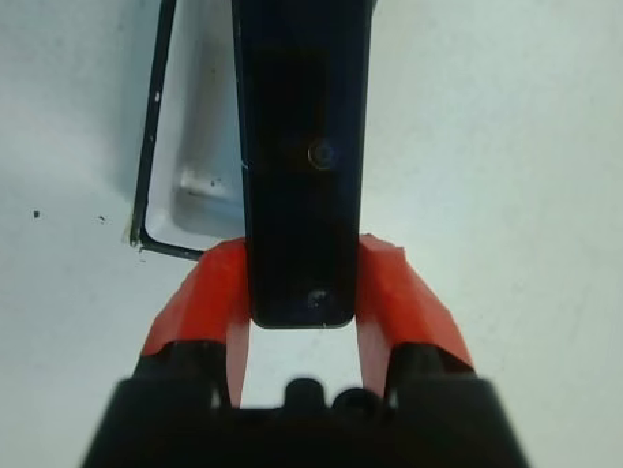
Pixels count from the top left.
the point at (33, 149) camera depth: 4.9 inches
farther one between the box located at (198, 134) and the point at (535, 209): the point at (535, 209)
the point at (30, 2)-the point at (603, 295) closer to camera: the point at (30, 2)
the point at (550, 107) depth: 5.9 inches
